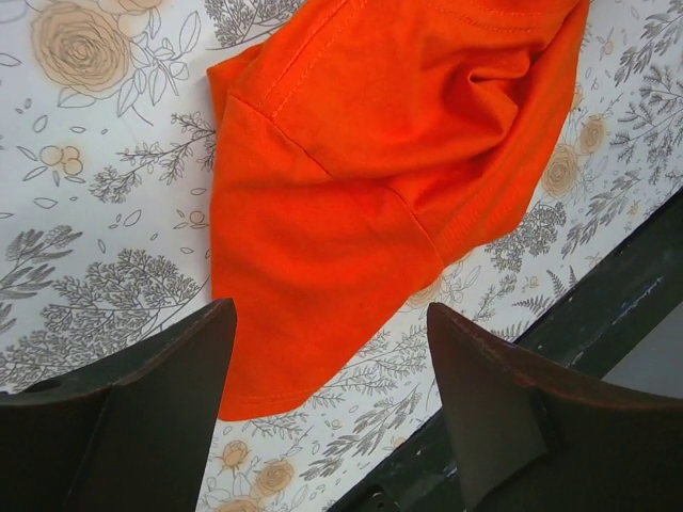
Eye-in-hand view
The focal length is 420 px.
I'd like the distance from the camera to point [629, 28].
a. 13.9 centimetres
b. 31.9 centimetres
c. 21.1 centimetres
b
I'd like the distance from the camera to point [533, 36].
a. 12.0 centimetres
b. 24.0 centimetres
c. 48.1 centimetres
b
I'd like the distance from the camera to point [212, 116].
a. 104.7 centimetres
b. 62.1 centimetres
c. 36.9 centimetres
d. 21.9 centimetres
d
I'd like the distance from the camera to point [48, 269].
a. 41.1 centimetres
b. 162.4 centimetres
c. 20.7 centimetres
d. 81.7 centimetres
c
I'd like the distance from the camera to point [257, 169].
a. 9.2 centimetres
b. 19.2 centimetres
b
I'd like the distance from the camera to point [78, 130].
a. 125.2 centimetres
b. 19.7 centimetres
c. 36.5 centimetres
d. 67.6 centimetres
b
